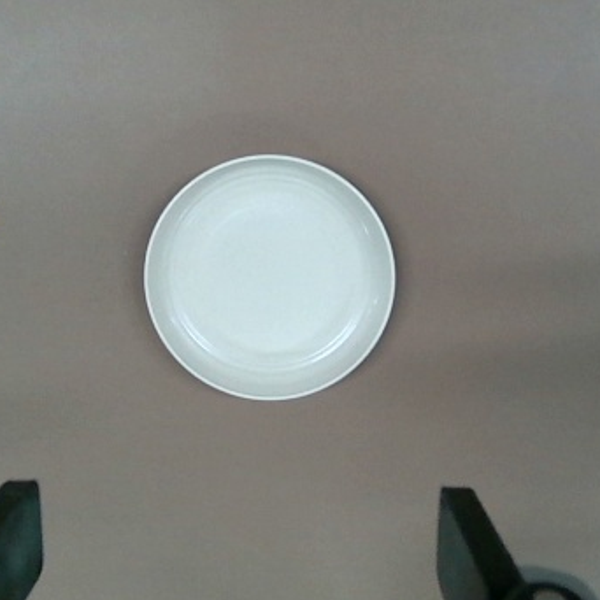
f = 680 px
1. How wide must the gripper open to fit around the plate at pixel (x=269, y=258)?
My estimate is 20 centimetres.
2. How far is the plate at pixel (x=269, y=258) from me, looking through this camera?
Roughly 56 centimetres from the viewpoint.
